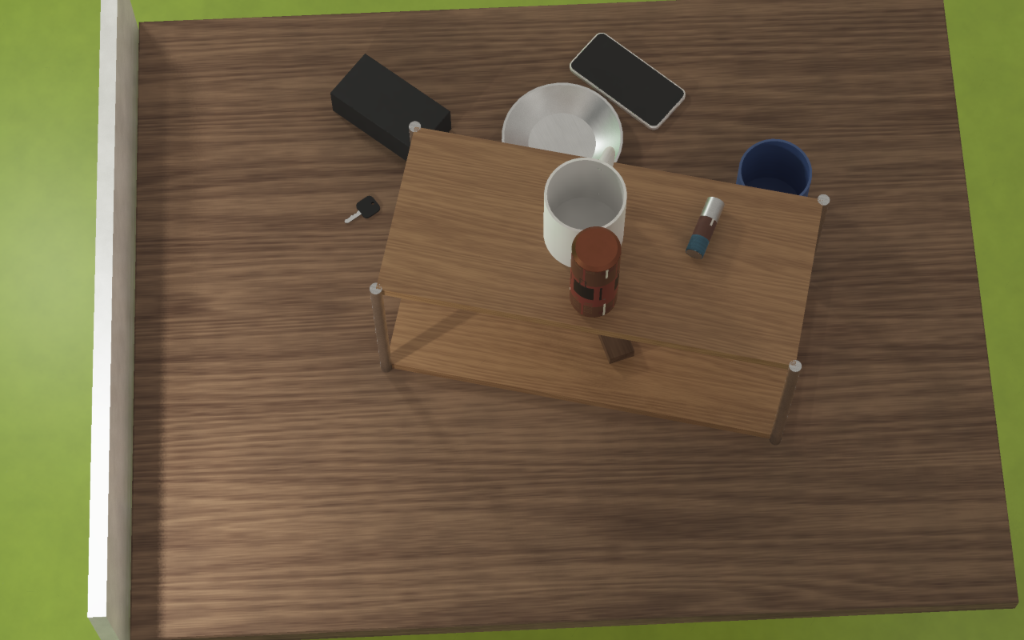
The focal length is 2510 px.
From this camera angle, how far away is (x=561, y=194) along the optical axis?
2.809 meters

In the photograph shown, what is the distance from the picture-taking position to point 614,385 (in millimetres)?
2993

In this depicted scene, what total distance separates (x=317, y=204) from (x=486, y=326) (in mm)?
270

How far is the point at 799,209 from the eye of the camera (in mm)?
2832

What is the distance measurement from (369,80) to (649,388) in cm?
52.3

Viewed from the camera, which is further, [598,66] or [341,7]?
[341,7]

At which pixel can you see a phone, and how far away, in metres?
(627, 81), 3.156 metres

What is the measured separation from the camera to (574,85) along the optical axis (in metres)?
3.138

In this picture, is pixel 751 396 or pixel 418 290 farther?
pixel 751 396

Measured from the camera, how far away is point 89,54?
4.024 m

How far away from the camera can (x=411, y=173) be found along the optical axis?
9.356 ft

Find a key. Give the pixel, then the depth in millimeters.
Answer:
(365, 209), 3095 millimeters

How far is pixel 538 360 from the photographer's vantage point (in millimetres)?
3006

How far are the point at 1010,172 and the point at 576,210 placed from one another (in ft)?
4.331

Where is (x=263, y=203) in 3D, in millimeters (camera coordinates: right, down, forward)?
(-307, -144, 3102)

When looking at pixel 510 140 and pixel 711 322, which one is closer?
pixel 711 322

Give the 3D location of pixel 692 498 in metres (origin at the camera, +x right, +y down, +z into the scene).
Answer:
(0.212, 0.209, 2.954)

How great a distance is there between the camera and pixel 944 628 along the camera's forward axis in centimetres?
365.6

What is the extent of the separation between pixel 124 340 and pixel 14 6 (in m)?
1.240
